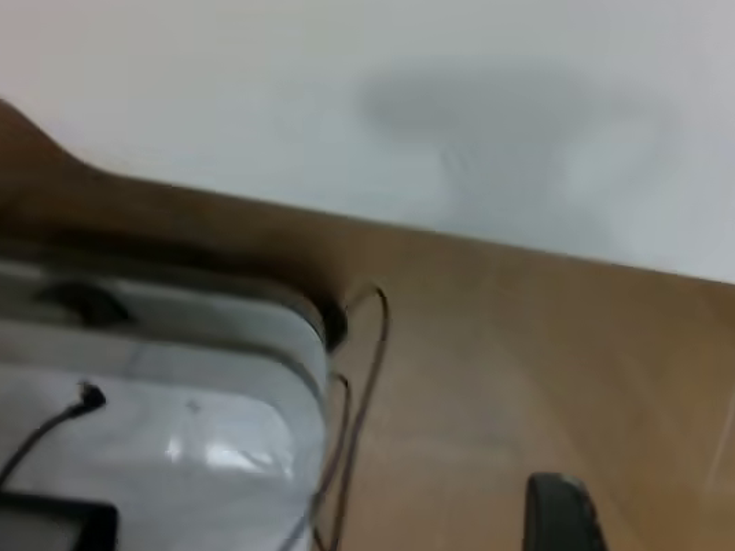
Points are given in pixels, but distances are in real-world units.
[INFO] spatial distance the spot at (478, 389) to the spot at (499, 88): 0.909 m
[INFO] the spot at (704, 257) camera range: 0.396 m
[INFO] distance camera to the spot at (403, 444): 1.253 m
[INFO] nearest to cam (the spot at (532, 274)|the spot at (227, 452)): the spot at (227, 452)
[INFO] further back: the spot at (408, 79) or the spot at (478, 389): the spot at (478, 389)
[INFO] d(the spot at (403, 444), the spot at (227, 452)): 0.429 m
[INFO] distance camera to the spot at (499, 88): 0.371 m
